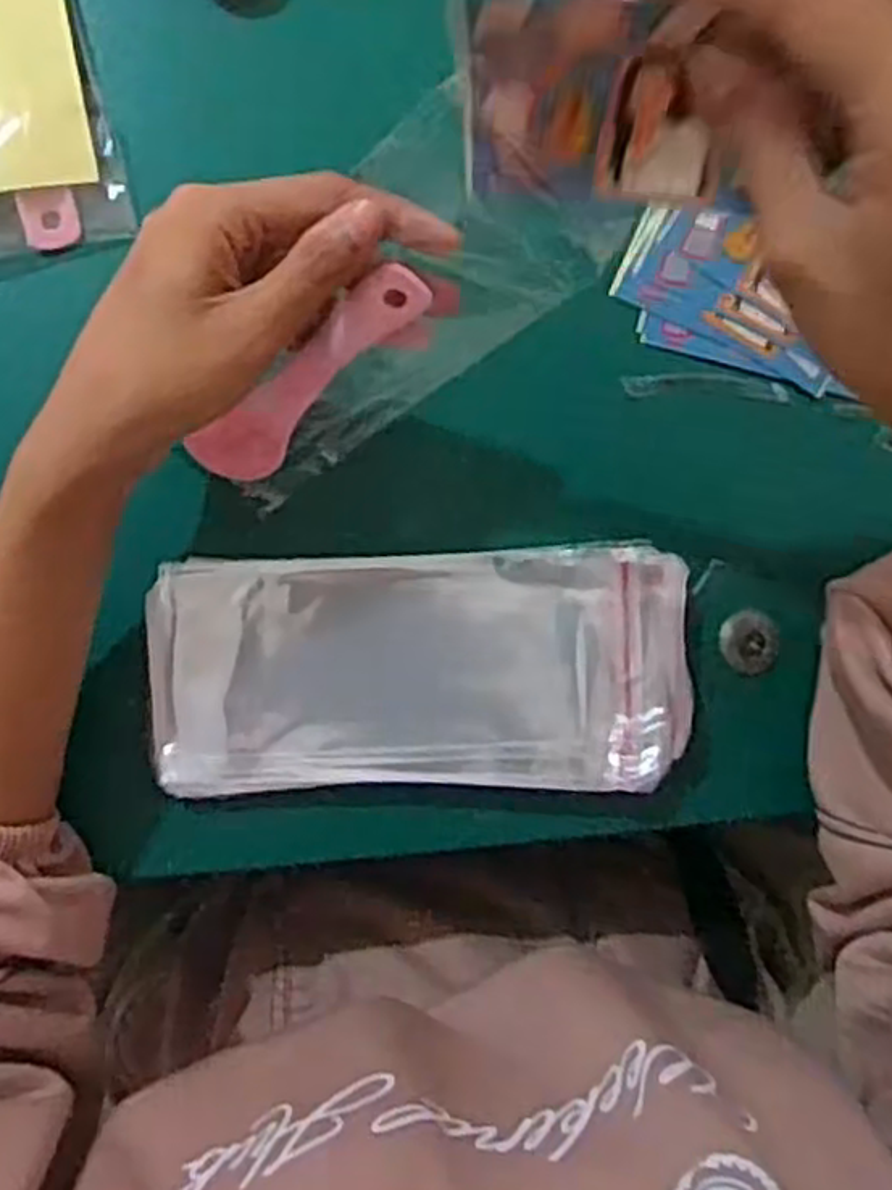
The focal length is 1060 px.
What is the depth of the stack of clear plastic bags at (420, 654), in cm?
38.7
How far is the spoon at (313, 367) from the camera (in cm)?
35.8
